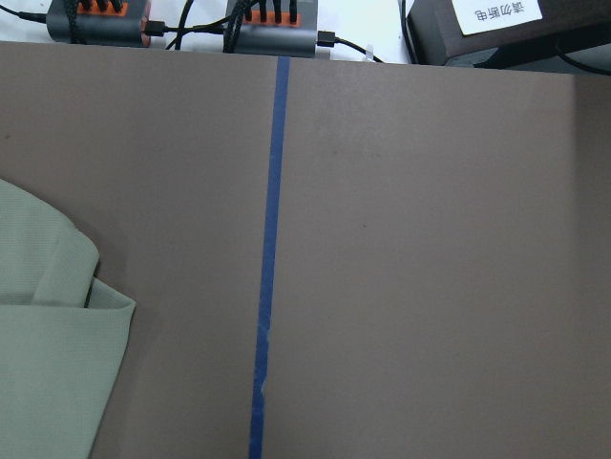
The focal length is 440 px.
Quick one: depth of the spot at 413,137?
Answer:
Somewhere near 14.3 inches.
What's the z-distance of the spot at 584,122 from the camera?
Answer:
The spot at 584,122 sits about 14.5 inches away.
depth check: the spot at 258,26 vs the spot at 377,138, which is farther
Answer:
My answer is the spot at 258,26.
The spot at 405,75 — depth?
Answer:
14.5 inches, roughly.
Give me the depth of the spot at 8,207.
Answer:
The camera is 13.6 inches from the spot at 8,207.
